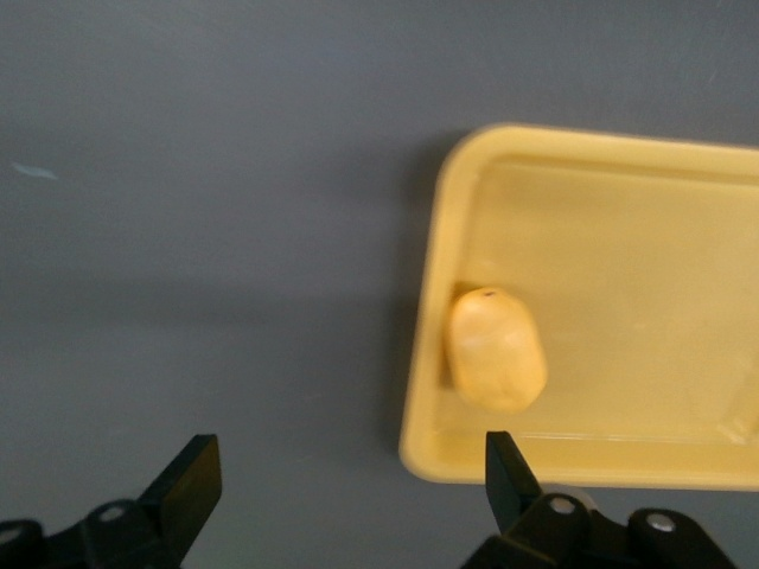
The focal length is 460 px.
Prompt: Width across the potato, please. Reply in plain English.
Response: The potato measures 59 millimetres across.

Prompt: distance from camera to the potato? Reply in plain English.
Response: The estimated depth of the potato from the camera is 277 millimetres.

Prompt: So how far away from us is the tray in this picture? Reply in plain English.
Response: The camera sees the tray at a depth of 296 millimetres.

